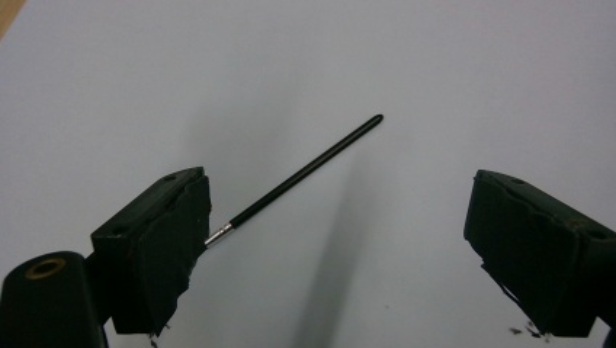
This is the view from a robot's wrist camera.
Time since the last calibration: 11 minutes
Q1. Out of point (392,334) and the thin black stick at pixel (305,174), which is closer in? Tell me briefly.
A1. Point (392,334) is in front.

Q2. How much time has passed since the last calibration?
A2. 11 minutes.

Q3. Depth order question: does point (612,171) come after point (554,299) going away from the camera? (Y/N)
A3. Y

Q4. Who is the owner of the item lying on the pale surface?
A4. The photo cannot show that.

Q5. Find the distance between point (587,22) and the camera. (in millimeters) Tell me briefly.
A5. Depth: 212 mm.

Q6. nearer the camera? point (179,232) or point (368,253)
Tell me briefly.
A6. The closer one is point (179,232).

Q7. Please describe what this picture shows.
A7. A thin black stick with a silvery section lies on a pale, plain surface between the two dark jaws of a gripper.

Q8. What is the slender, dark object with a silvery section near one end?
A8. It appears to be a thin stick or rod, resembling the handle of a small paintbrush.

